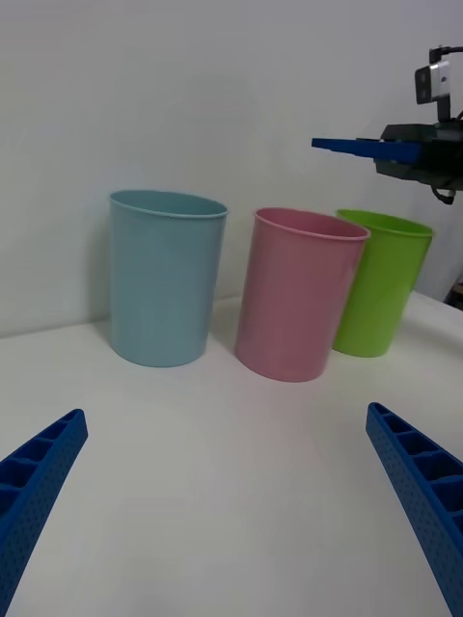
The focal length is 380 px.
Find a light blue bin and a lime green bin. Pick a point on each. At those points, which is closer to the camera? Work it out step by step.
Light blue bin: pixel (164, 264), depth: about 44.3 cm
Lime green bin: pixel (393, 260), depth: about 56.8 cm
Comparison: 44.3 < 56.8
Closer: light blue bin
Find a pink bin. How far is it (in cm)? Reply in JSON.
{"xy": [298, 281], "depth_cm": 47.1}
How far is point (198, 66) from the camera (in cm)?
52.5
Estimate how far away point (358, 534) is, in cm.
33.7
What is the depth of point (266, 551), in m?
0.310
